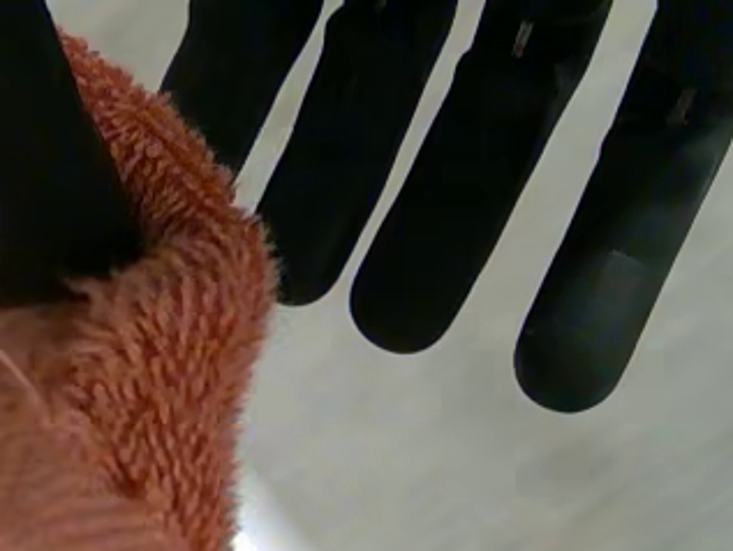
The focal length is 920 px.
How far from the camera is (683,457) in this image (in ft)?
1.629

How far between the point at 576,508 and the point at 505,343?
100mm

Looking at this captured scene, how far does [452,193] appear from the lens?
13.2cm

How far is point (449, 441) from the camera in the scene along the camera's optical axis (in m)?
0.526

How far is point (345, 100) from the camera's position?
0.134m

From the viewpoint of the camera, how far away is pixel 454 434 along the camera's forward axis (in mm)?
525

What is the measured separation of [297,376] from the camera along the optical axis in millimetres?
548

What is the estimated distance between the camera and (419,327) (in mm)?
133

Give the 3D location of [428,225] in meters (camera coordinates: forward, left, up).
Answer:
(0.132, -0.009, 0.007)

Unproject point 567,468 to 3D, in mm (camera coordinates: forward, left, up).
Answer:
(510, -111, -108)

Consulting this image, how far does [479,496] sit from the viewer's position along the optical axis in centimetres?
52.2

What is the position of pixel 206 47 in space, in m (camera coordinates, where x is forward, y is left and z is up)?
(0.132, 0.023, 0.032)

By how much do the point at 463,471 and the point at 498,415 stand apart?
0.038m

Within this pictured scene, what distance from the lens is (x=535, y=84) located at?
132mm
